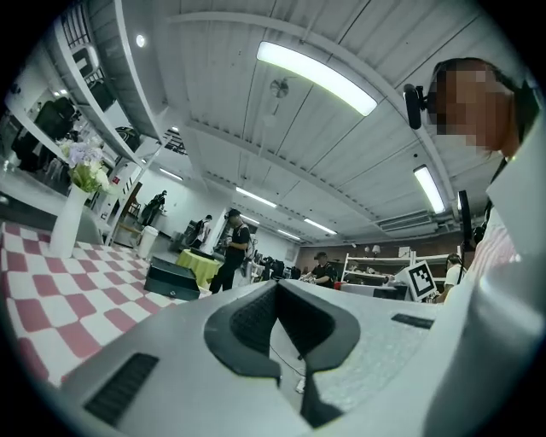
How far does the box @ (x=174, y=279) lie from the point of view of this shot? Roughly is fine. 0.52 m.
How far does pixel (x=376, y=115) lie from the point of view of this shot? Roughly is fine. 1.10 m.
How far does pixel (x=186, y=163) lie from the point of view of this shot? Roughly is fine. 3.84 m.
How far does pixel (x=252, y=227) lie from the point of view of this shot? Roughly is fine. 4.61 m.
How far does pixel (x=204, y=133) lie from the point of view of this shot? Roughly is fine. 2.13 m.
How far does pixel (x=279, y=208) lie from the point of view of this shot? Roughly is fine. 4.50 m.
